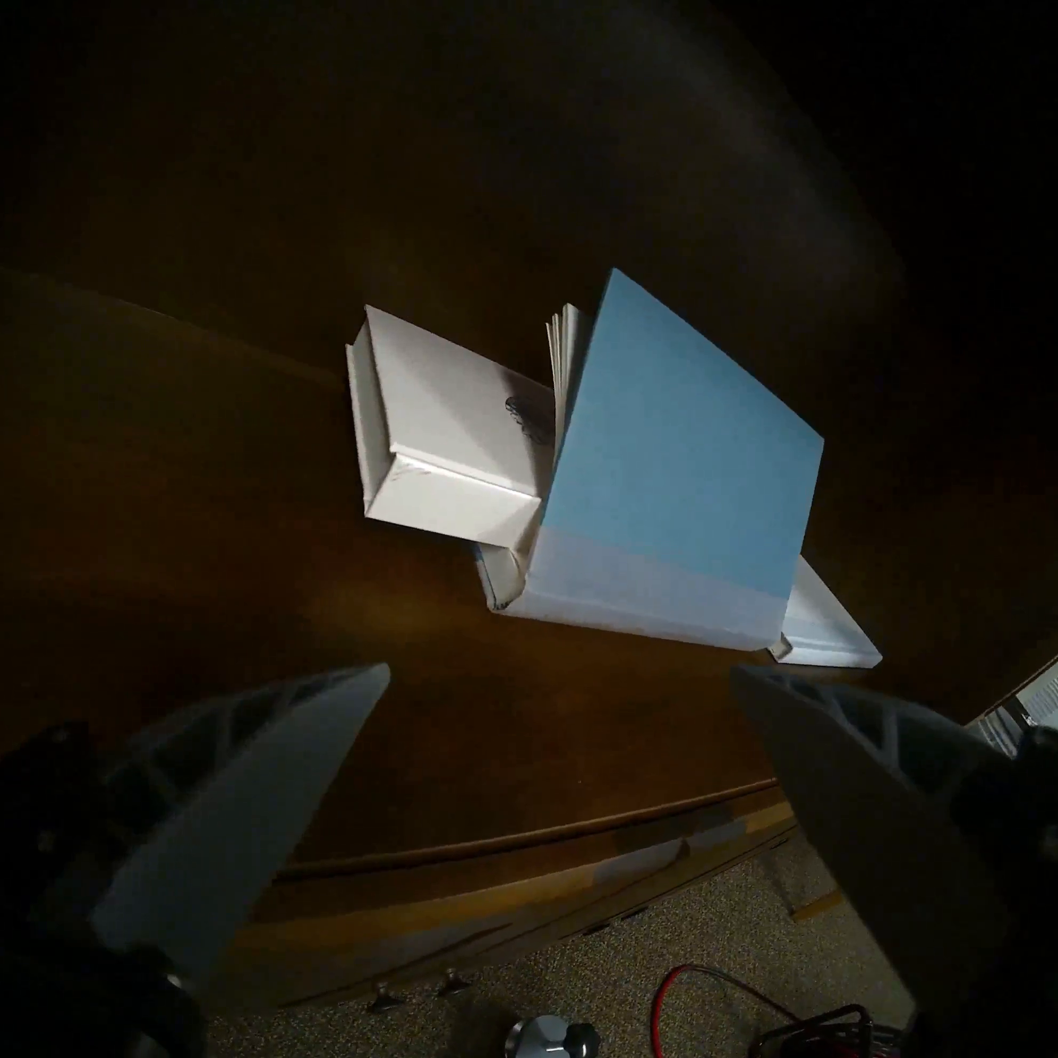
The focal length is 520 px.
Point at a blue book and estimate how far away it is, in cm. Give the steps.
Pixel: (670, 530)
Opposite edges: (620, 630), (691, 327)
Size in pixels = √((691 - 620)² + (630 - 327)²) = 311 px
Real size ≈ 17.4 cm
Depth = focal length · real size / size in pixels = 520 · 17.4 / 311 = 29.1 cm
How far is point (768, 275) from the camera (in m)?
0.377
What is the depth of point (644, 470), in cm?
27.0
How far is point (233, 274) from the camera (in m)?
0.260
